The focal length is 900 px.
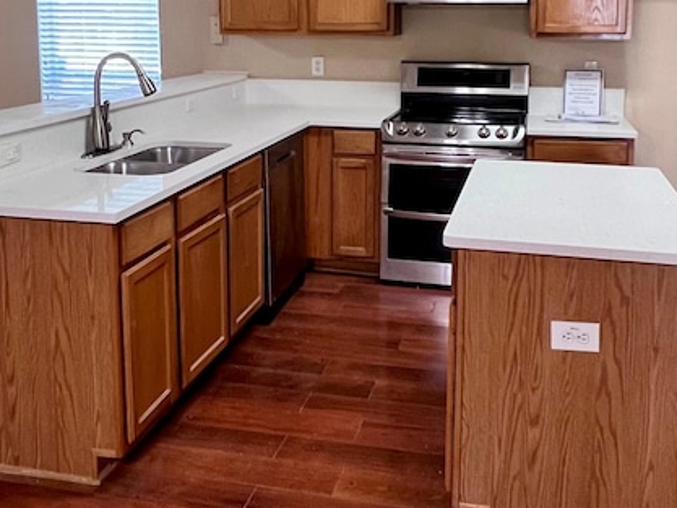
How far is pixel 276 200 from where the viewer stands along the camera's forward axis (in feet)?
13.9

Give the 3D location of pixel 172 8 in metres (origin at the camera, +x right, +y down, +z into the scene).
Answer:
(-0.99, -1.46, 5.37)

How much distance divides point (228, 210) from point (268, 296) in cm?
70

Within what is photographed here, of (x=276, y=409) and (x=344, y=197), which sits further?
(x=344, y=197)

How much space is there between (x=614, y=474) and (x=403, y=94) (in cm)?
317

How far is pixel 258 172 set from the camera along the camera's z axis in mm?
3957

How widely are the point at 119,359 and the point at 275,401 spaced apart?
0.81 metres

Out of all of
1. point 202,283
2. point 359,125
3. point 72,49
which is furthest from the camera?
point 72,49

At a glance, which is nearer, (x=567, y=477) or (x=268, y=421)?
(x=567, y=477)

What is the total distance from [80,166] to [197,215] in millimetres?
454

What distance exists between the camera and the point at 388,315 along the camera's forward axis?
4270 mm

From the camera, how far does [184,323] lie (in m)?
3.16

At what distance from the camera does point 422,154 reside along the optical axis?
4.53 m

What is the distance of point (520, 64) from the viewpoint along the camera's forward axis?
16.0 ft

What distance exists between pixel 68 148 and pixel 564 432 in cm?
206

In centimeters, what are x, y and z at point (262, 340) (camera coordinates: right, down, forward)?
(-33, 37, 396)

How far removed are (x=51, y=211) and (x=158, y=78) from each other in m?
3.03

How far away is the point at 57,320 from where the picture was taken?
269 cm

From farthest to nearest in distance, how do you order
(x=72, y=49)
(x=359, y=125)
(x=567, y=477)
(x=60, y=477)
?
1. (x=72, y=49)
2. (x=359, y=125)
3. (x=60, y=477)
4. (x=567, y=477)

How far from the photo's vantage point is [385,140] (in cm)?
457

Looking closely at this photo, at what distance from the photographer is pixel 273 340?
156 inches

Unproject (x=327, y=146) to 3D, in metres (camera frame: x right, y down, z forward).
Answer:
(-0.06, -0.56, 4.70)
